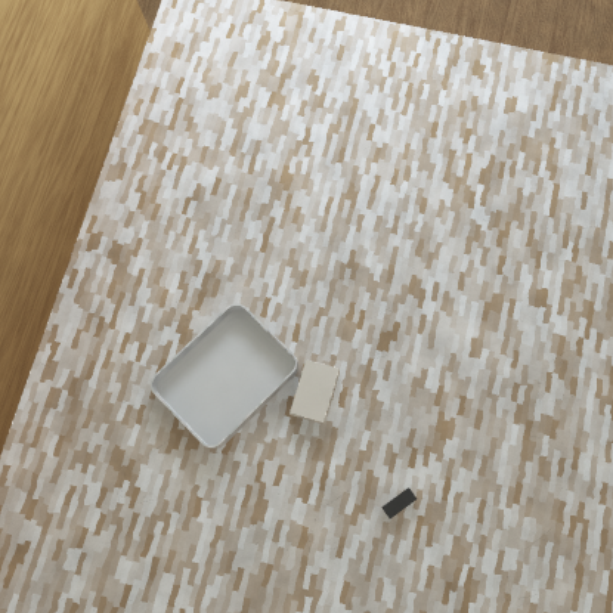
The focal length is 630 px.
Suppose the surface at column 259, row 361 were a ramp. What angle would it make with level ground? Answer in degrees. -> roughly 0 degrees
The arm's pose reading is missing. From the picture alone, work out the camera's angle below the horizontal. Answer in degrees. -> roughly 72 degrees
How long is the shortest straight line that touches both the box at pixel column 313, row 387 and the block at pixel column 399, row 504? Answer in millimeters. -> roughly 142 millimetres
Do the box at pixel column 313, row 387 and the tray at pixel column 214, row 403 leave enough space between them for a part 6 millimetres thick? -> yes
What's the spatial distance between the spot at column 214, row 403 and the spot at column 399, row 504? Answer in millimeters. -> roughly 301 millimetres
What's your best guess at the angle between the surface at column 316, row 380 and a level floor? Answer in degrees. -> roughly 0 degrees
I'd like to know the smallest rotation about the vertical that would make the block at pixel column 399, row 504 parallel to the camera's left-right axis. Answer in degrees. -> roughly 34 degrees
